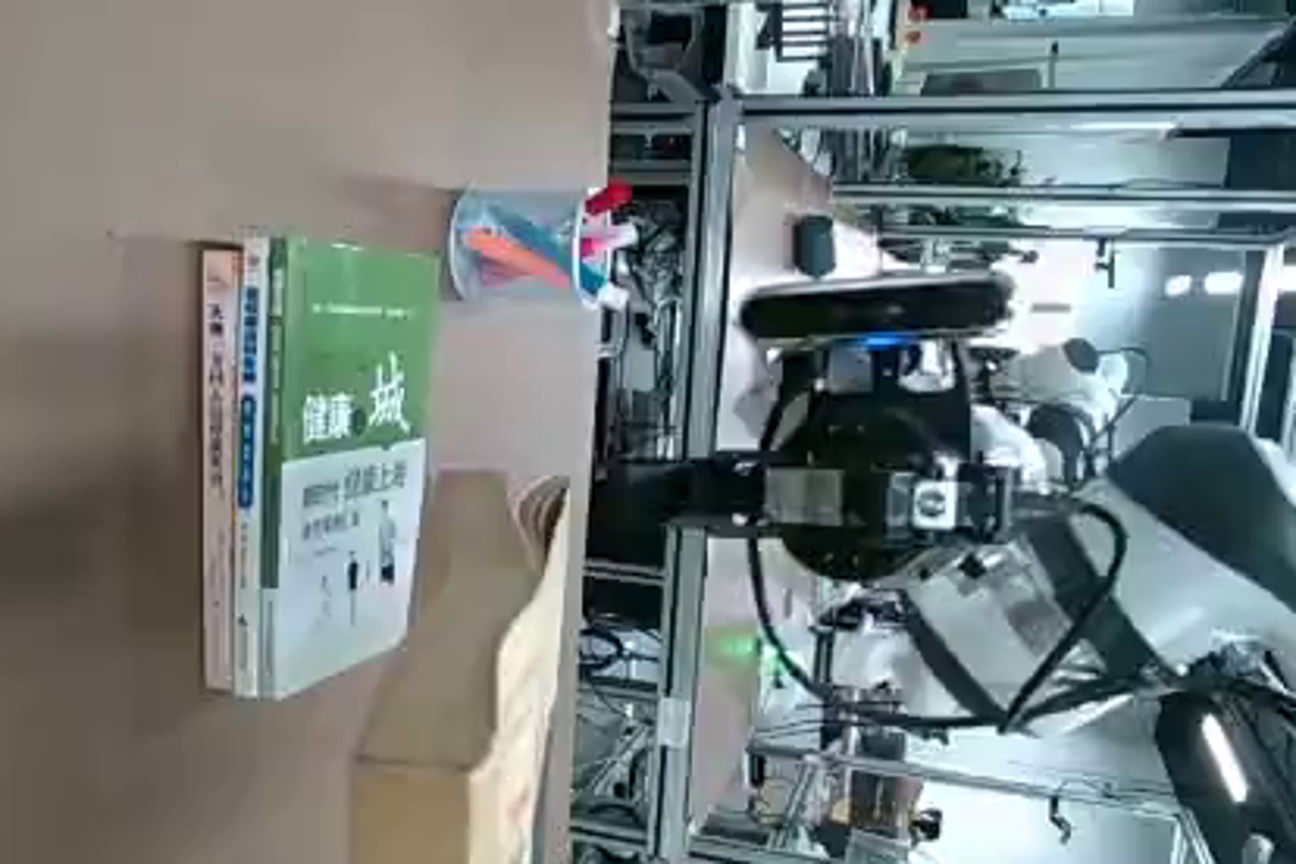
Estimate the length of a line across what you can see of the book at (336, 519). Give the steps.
Physical size ~ 23.6 cm
Edge pixels: (333, 673), (343, 244)
Apparent size = sqrt((343 - 333)**2 + (673 - 244)**2) = 429 px
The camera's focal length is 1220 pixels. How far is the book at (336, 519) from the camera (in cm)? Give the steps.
Distance = focal length * physical size / apparent size = 1220 * 23.6 / 429 = 67.1 cm
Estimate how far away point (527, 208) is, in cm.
86.6
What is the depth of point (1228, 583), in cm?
50.0
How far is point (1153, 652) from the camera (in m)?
0.513
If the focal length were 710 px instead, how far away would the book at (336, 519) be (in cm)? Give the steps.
Distance = focal length * physical size / apparent size = 710 * 23.6 / 429 = 39.1 cm
